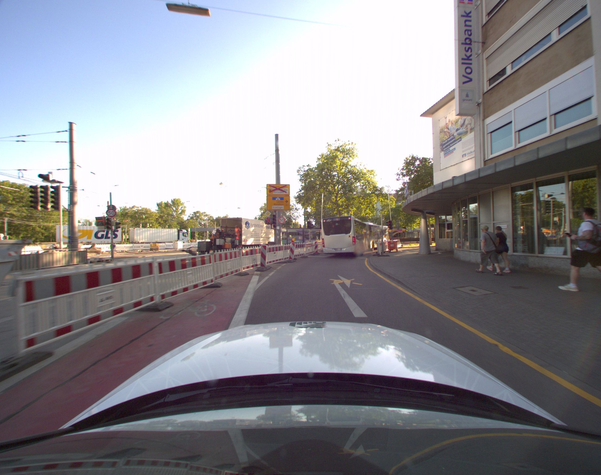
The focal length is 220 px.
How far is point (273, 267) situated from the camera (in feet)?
37.1

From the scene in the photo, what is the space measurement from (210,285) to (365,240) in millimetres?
16701

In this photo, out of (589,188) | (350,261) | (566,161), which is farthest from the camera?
(350,261)

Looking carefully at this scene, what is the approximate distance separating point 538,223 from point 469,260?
327cm

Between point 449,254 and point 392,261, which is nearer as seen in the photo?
point 392,261

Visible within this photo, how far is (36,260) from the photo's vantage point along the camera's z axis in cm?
1061

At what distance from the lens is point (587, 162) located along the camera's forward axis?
5.94 meters

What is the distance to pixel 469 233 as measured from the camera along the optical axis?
33.5 feet

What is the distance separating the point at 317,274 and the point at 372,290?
307 cm

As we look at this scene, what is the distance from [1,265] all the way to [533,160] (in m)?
16.0

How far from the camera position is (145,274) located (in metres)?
4.64

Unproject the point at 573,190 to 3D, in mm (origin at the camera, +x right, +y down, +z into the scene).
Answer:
(8136, -1373, 6799)

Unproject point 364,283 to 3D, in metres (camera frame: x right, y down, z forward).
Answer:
(1.99, 1.55, 7.47)

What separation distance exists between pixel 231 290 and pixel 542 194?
1055 centimetres

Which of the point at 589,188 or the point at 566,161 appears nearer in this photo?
the point at 566,161

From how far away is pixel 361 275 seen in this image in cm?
902

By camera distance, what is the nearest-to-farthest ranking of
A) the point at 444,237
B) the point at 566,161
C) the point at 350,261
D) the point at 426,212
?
the point at 566,161
the point at 350,261
the point at 426,212
the point at 444,237

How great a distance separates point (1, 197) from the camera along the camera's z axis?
56.9 meters

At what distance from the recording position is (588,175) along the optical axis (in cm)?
650

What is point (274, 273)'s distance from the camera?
9510 mm

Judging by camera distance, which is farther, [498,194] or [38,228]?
[38,228]

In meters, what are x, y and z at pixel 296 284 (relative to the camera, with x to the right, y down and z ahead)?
(-0.28, 1.56, 7.38)

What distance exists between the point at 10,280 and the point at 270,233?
751 inches
